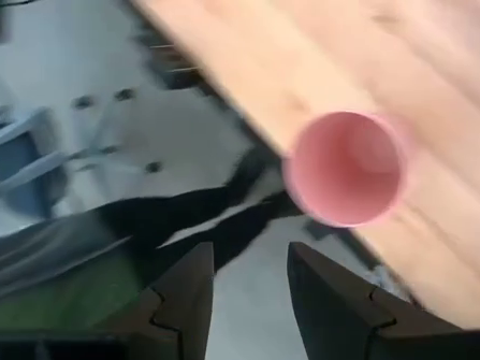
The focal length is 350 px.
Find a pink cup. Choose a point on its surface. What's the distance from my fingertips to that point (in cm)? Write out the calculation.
Where the fingertips would meet: pixel (256, 255), depth ≈ 10.9 cm
Pink cup: pixel (345, 170), depth ≈ 30.2 cm
Forward = object depth − fingertip depth = 30.2 − 10.9 = 19.3 cm
Right of the fingertips ≈ 9.6 cm
Down from the fingertips ≈ -4.1 cm
Straight-line distance = √(forward² + right² + down²) = √(19.3² + 9.6² + (-4.1)²) = 21.9 cm
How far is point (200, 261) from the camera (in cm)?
8.9
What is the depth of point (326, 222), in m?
0.238
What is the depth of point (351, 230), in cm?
34.2
